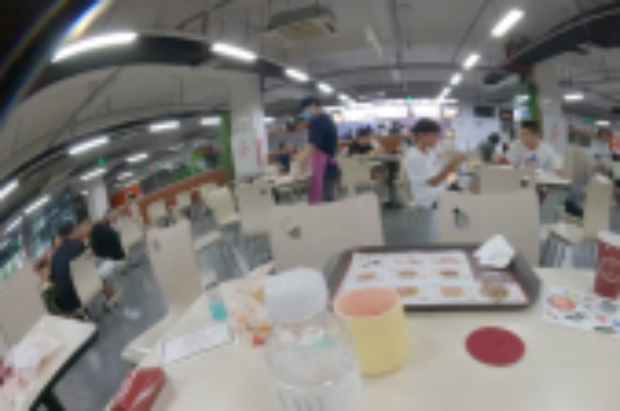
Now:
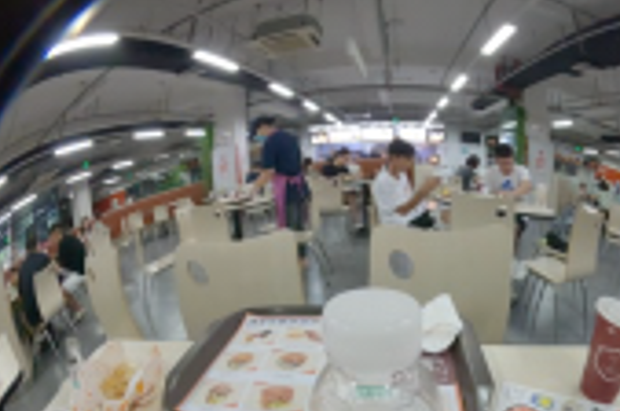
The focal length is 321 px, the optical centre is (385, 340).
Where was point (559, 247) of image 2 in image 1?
[576, 213]
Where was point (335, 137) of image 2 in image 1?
[350, 116]
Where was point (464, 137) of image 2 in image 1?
[477, 111]
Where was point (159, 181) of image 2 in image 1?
[174, 171]
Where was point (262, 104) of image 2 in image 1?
[276, 89]
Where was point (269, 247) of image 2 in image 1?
[353, 207]
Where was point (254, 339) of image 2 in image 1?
[369, 265]
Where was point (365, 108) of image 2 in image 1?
[378, 87]
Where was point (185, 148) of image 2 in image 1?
[199, 137]
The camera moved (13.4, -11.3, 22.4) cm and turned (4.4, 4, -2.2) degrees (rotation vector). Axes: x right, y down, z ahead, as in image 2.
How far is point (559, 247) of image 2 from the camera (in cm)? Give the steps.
Match in image 1: (576, 213)
Lens distortion: too large to triangulate
Estimated depth ≈ 222.2 cm
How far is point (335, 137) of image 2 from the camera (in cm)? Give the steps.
Match in image 1: (350, 116)
Lens distortion: too large to triangulate
Estimated depth ≈ 654.0 cm
